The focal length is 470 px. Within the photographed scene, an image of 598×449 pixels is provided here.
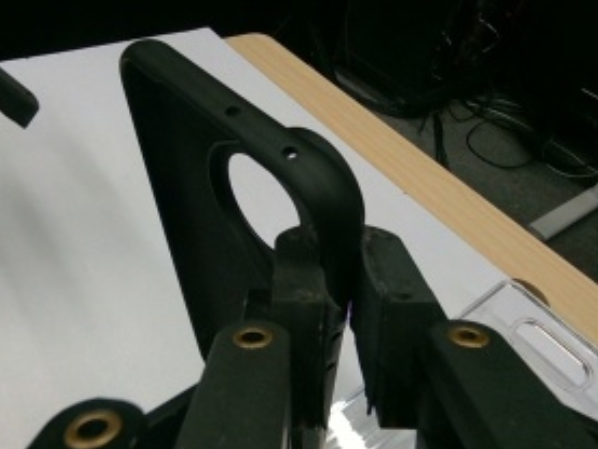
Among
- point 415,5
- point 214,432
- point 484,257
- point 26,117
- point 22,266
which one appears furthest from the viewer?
point 415,5

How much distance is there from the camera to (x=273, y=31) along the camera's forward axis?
1.62m

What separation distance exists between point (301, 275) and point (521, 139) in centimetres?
197.2

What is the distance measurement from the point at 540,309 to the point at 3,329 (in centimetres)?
36.1

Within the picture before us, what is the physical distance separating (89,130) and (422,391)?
485 mm

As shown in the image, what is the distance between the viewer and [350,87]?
1.82 m

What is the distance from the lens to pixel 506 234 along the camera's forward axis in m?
0.49

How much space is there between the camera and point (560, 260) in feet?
1.54

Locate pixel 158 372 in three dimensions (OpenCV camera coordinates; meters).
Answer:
(-0.094, 0.100, 0.312)

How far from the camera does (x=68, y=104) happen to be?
507 mm

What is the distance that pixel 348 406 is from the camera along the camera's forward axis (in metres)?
0.31

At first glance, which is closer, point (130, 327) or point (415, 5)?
point (130, 327)

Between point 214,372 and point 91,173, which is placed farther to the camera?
point 91,173

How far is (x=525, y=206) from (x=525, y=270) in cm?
122.1

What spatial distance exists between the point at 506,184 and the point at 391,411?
66.70 inches

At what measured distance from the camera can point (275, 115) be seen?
0.55 metres

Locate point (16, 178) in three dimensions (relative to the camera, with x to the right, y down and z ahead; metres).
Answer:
(-0.255, -0.042, 0.420)

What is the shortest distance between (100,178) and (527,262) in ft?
1.38

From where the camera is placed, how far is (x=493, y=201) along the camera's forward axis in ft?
5.06

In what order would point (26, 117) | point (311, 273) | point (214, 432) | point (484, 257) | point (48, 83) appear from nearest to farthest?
point (214, 432), point (311, 273), point (26, 117), point (484, 257), point (48, 83)

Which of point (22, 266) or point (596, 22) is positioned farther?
point (596, 22)

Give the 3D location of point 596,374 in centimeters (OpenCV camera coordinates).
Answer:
(19.4, 9.8, 30.2)

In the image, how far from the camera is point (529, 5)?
1717mm
